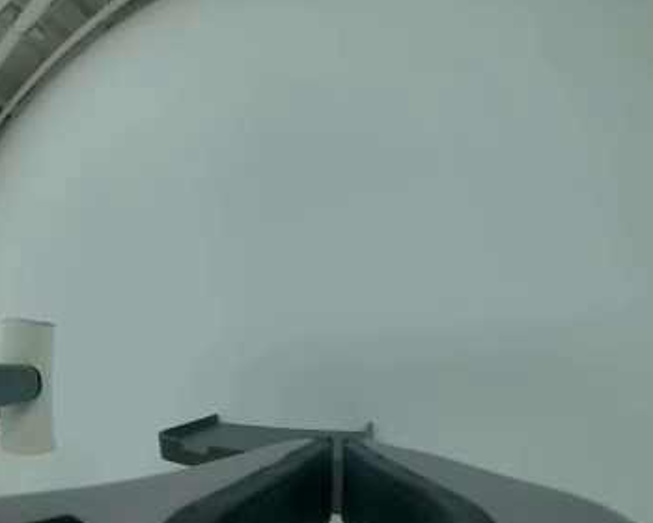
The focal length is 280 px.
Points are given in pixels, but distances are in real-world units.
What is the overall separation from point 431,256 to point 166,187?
0.375 m

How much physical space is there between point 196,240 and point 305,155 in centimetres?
16.7

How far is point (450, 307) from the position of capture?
9.47 inches

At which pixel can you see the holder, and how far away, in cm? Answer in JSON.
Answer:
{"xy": [258, 436], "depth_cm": 22.7}

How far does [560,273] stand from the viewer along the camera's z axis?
0.219 meters

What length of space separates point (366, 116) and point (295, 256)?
190 millimetres

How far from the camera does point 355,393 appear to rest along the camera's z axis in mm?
243

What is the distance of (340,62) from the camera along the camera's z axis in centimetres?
37.2

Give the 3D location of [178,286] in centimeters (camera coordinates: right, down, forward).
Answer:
(-18.5, 2.8, 33.3)

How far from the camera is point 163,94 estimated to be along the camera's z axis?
492 millimetres

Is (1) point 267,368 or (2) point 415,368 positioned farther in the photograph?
(1) point 267,368

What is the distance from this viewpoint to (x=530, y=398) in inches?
7.77

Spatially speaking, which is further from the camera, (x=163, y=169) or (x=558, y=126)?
(x=163, y=169)

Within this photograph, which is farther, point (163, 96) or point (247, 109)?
point (163, 96)

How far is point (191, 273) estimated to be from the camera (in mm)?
331

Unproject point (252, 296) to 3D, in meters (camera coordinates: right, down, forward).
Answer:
(-0.080, 0.036, 0.299)

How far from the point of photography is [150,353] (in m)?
0.321

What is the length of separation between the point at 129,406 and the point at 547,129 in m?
0.629
